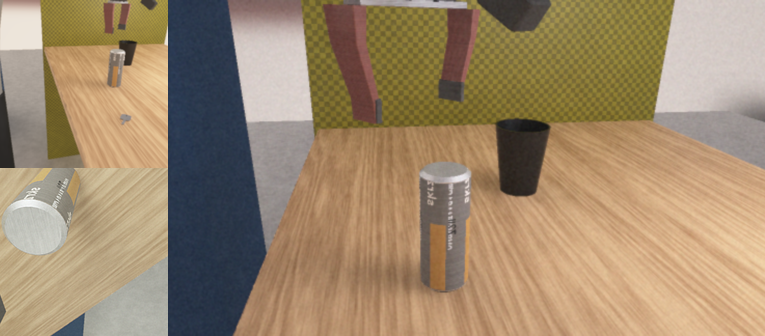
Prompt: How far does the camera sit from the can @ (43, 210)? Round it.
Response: 16 cm

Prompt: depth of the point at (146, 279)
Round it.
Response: 164 cm

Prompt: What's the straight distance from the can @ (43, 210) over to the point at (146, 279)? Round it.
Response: 159 cm

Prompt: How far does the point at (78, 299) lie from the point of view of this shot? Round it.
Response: 42 cm

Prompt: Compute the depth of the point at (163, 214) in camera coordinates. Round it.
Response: 30 cm

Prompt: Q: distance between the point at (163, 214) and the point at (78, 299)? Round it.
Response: 22 cm

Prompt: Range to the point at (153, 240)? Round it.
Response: 33 cm

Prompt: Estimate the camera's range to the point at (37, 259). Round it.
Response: 37 cm

